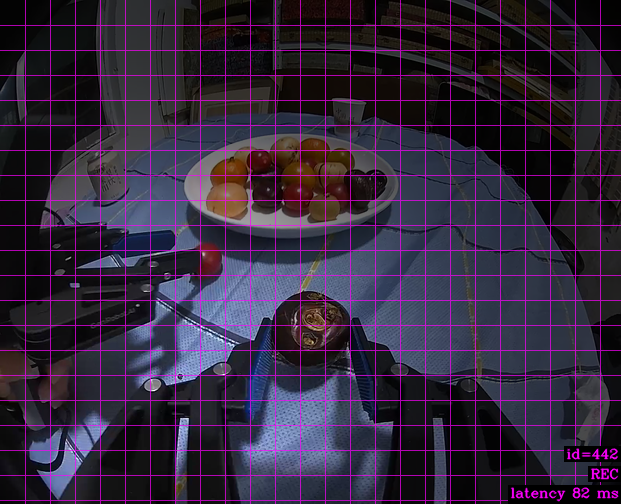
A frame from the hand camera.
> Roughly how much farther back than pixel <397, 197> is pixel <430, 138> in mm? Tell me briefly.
Something like 213 millimeters.
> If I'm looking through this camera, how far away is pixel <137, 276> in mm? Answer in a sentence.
It's roughly 105 millimeters from the lens.
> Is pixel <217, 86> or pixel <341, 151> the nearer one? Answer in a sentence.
It's pixel <341, 151>.
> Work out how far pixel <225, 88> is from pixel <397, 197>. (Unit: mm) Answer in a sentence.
I'd say 1452 millimeters.
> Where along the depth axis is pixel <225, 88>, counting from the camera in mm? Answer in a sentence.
It's roughly 1113 millimeters from the lens.
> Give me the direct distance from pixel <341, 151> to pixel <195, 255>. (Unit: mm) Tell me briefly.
Approximately 228 millimeters.
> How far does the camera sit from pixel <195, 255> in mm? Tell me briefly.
Roughly 160 millimeters.
